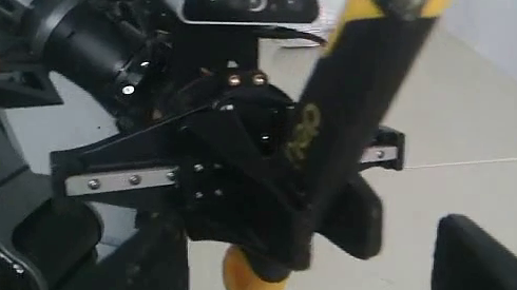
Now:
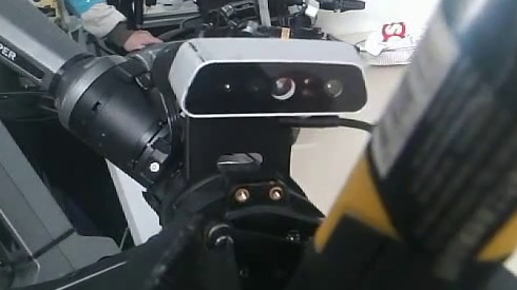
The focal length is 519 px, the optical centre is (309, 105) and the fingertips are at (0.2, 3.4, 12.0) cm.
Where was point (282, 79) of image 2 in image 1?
out of view
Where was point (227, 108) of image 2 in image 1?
[214, 17]
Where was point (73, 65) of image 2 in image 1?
[43, 0]
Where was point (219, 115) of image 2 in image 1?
[209, 22]
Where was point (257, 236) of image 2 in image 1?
[251, 107]
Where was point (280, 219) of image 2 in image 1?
[263, 99]
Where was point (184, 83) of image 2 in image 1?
out of view
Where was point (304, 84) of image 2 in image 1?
out of view
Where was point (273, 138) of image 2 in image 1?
[245, 48]
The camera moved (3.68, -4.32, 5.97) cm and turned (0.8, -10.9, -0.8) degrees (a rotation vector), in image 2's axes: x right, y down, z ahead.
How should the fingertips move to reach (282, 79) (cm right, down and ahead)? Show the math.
Match in image 1: out of view, so can't triangulate
Estimated depth ≈ 20.5 cm
Right of the camera = (x - centre x) × depth / focal length = (282 - 309) × 20.5 / 519 = -1.1 cm
Down from the camera = (y - centre y) × depth / focal length = (79 - 105) × 20.5 / 519 = -1.0 cm
Offset = (right, down, depth) - fingertips = (-1.1, -1.0, 20.5) - (0.2, 3.4, 12.0) = (-1.3, -4.4, 8.5) cm
Between the fingers? no
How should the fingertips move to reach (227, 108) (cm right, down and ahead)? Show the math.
Match in image 1: (214, 17)
Lens distortion: small
With the camera's turn undone = (214, 17) rotated by (-0.8, 10.9, 0.8) degrees = (315, 25)
Shift in x = 315 - 227 = 88 px
Pixels from centre = 315 - 309 = 6 px
Depth = (focal length × move right - pixels from centre × move ahead) / shift = (519 × 3.68 - 6 × 5.97) / 88 = (1909.92 - 35.82) / 88 = 1874.1 / 88 = 21.3 cm
Right of the camera = (x - centre x) × depth / focal length = (227 - 309) × 21.3 / 519 = -3.4 cm
Down from the camera = (y - centre y) × depth / focal length = (108 - 105) × 21.3 / 519 = 0.1 cm
Offset = (right, down, depth) - fingertips = (-3.4, 0.1, 21.3) - (0.2, 3.4, 12.0) = (-3.6, -3.3, 9.3) cm
Between the fingers? no
